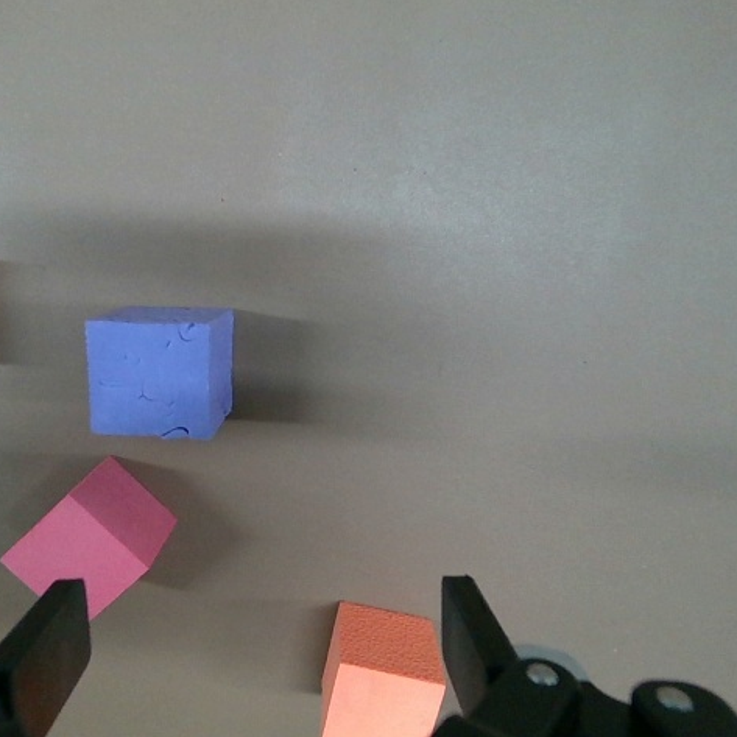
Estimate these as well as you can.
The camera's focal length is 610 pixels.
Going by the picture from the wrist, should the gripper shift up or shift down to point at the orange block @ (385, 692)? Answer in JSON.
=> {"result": "down"}
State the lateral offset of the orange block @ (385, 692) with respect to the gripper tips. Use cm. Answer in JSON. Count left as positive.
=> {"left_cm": -5.6}
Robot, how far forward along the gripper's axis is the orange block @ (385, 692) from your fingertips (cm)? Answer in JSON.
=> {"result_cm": 14.9}
